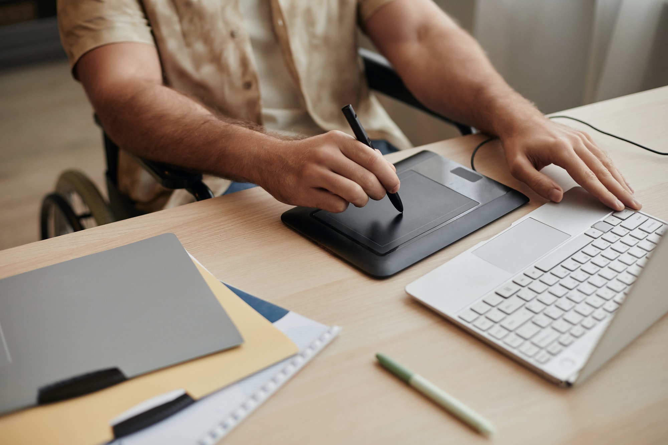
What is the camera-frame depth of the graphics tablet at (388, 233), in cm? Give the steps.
Opposite edges: (281, 219), (527, 199)
Physical span across the line of sight ≈ 30.4 cm
Span in pixels = sqrt((527 - 281)^2 + (219 - 199)^2) = 247 px
Focal length ≈ 510 px
Distance from the camera = focal length * physical span / span in pixels = 510 * 30.4 / 247 = 62.8 cm
